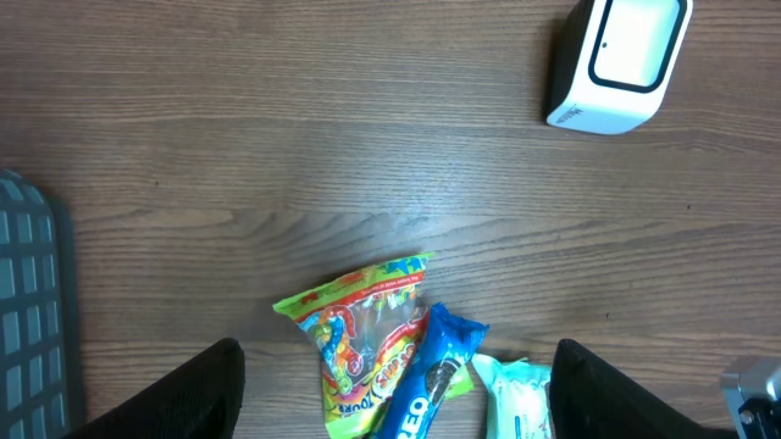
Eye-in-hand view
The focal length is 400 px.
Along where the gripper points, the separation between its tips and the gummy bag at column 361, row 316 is 190 millimeters.
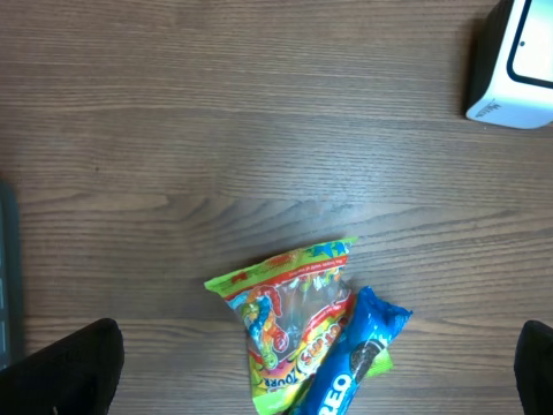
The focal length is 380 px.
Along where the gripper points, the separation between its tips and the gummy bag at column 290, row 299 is 191 millimeters.
